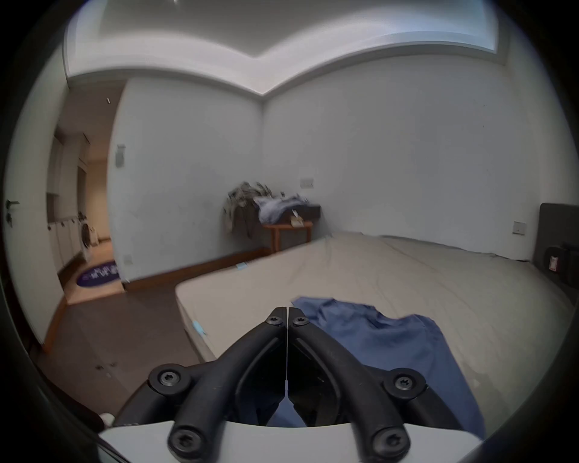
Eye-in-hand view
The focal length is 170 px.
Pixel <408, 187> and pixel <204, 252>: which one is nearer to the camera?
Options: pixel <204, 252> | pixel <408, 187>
pixel <408, 187>
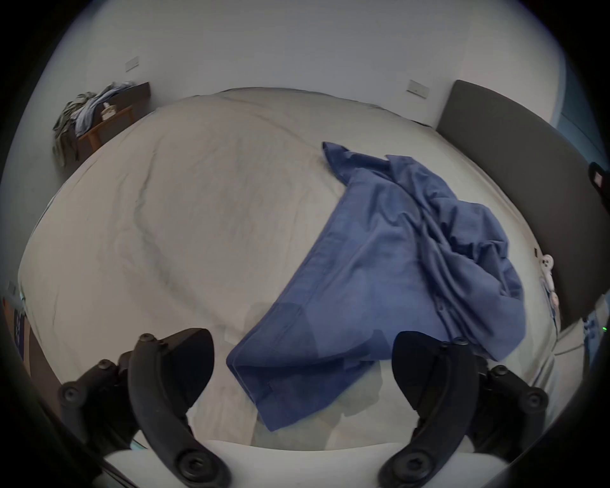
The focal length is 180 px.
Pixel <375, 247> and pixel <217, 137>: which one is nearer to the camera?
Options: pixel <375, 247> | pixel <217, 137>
pixel <375, 247>
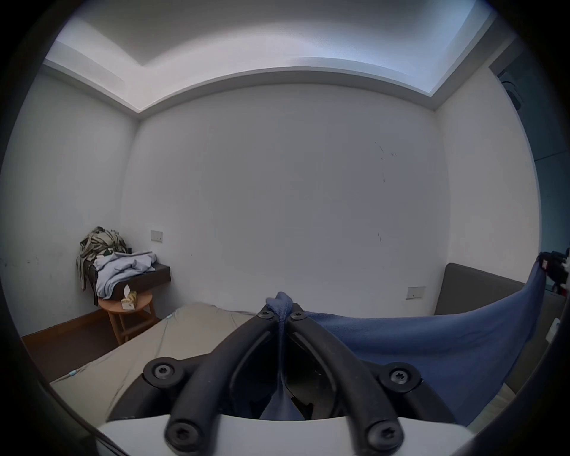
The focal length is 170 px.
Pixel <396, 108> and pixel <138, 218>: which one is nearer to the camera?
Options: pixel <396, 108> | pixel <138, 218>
pixel <396, 108>
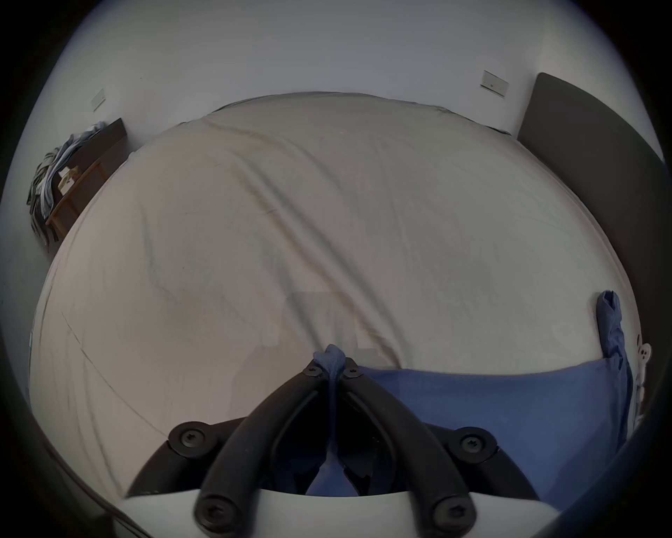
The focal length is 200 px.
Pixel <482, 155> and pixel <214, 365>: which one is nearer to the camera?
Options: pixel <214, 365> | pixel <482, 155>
pixel <214, 365>
